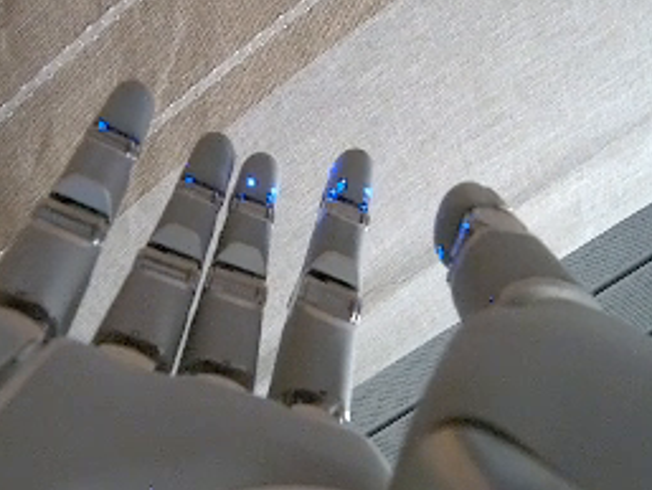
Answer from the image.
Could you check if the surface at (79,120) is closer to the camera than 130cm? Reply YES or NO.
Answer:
YES
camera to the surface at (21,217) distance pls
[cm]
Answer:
It's about 60.9cm away.
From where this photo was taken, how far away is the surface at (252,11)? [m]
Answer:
0.584m from the camera.
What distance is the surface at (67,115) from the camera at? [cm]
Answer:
It's 57.7cm away.
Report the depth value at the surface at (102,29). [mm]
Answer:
Estimated at 552mm.
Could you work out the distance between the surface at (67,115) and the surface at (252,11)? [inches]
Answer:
The distance is about 8.7in.
